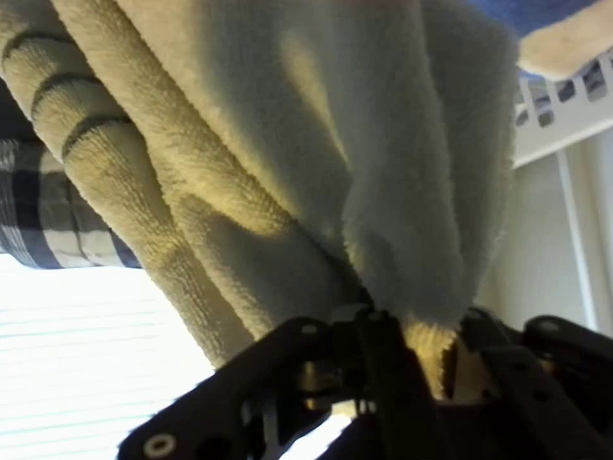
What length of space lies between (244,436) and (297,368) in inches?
0.95

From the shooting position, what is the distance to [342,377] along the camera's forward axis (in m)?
0.121

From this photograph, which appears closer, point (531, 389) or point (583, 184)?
point (531, 389)

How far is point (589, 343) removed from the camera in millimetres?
110

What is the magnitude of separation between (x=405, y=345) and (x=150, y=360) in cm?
173.2

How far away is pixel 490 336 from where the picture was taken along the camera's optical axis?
0.114 metres

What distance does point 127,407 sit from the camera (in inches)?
65.03

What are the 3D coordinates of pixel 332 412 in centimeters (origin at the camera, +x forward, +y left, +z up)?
(12.6, -0.7, -4.9)

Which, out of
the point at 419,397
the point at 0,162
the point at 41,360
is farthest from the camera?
the point at 41,360

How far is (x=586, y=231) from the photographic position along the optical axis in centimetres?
167.4

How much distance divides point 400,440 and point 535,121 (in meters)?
0.592

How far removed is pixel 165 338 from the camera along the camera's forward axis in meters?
1.691

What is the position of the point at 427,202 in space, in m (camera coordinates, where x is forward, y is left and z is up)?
(0.127, -0.033, 0.007)

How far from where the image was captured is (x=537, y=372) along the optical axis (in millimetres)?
93

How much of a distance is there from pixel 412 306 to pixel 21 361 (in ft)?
6.205

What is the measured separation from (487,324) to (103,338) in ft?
5.824

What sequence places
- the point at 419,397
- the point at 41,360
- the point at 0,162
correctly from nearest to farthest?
the point at 419,397
the point at 0,162
the point at 41,360

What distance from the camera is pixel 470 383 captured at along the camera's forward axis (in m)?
0.108

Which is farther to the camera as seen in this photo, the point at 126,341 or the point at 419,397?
the point at 126,341

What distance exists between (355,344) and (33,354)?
1865 mm

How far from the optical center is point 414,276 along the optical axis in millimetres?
125

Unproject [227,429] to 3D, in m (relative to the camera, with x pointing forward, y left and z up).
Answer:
(0.086, 0.014, -0.037)

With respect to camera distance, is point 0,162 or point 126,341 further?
point 126,341
